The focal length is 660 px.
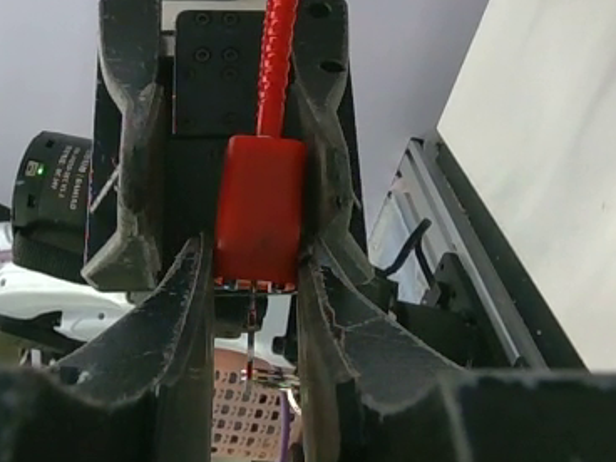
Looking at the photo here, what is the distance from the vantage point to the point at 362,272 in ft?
0.56

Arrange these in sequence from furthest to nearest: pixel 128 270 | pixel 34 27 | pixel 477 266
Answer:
pixel 34 27, pixel 477 266, pixel 128 270

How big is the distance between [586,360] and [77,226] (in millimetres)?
304

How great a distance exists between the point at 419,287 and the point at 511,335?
17.7cm

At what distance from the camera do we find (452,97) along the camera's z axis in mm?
683

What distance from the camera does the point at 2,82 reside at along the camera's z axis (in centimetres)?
69.4

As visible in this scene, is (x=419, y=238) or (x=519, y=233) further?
(x=419, y=238)

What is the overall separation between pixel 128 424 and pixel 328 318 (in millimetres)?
54

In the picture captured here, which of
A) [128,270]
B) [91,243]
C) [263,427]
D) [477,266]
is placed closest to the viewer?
[128,270]

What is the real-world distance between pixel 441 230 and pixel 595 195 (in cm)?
22.0

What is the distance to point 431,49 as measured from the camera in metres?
0.72

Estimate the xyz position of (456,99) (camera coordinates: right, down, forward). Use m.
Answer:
(0.152, -0.136, 0.672)

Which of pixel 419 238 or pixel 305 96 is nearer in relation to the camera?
pixel 305 96

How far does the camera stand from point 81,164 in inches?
10.96

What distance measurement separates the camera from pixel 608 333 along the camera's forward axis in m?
0.39

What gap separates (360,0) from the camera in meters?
0.68

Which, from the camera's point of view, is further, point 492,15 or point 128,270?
point 492,15

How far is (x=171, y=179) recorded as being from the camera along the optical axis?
8.11 inches

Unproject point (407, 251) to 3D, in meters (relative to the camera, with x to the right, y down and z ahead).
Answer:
(0.101, 0.020, 0.684)

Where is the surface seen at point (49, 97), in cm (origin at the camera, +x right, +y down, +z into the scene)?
(-29.1, -14.9, 70.9)

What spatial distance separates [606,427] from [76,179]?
10.56 inches

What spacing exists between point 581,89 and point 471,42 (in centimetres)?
27.9

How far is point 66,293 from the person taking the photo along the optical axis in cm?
43.0
